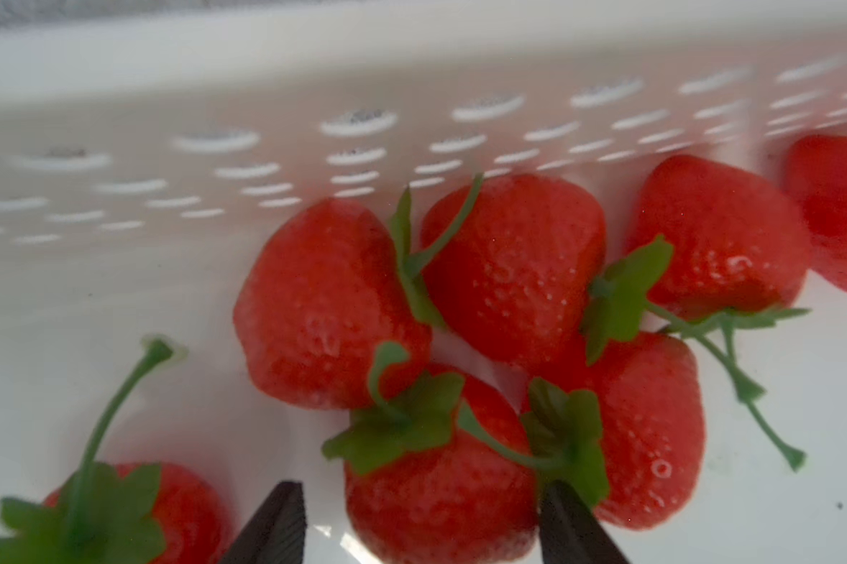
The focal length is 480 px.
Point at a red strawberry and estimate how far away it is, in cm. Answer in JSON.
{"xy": [643, 378], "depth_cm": 9.5}
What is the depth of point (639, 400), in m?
0.094
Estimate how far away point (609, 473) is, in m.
0.095
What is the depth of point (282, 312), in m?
0.089
